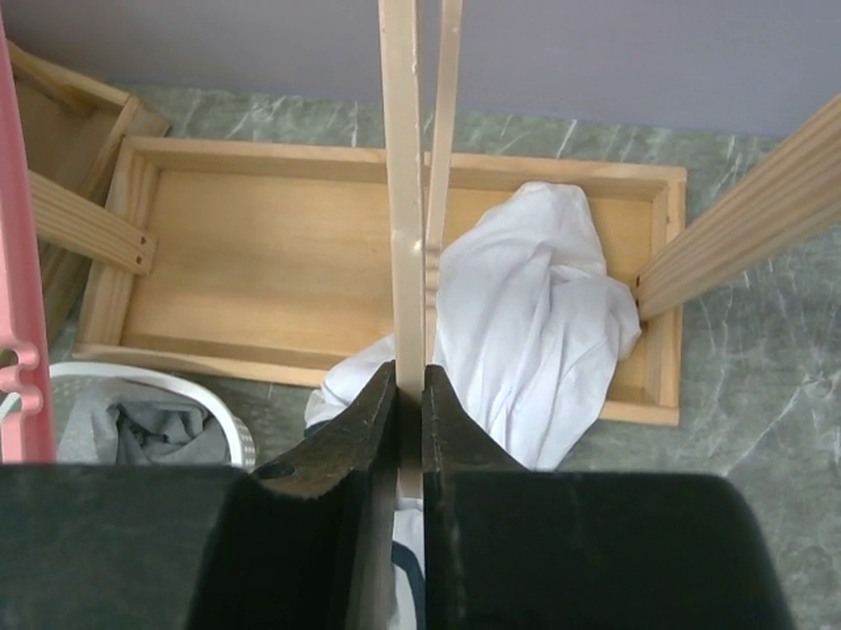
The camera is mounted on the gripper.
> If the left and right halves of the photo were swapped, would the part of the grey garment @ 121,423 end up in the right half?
yes
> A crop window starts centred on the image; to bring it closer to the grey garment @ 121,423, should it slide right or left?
left
